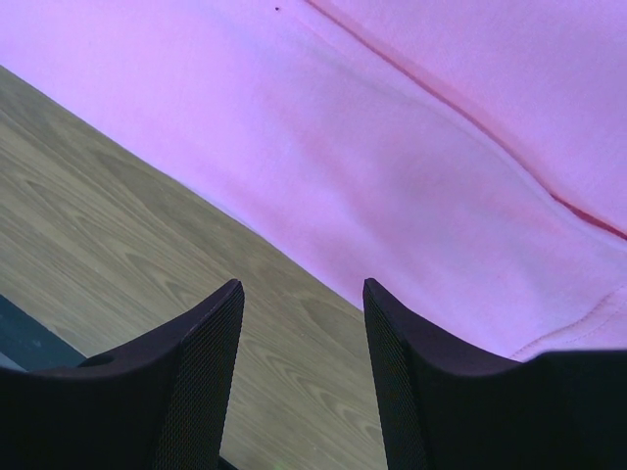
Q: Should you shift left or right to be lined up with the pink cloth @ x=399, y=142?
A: Right, I think.
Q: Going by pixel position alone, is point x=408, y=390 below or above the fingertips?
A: In the picture, point x=408, y=390 is below the fingertips.
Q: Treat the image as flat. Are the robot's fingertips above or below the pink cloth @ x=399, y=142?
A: The robot's fingertips appear below the pink cloth @ x=399, y=142 in the image.
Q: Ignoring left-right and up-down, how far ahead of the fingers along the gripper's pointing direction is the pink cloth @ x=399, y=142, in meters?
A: About 0.06 meters along the axis.
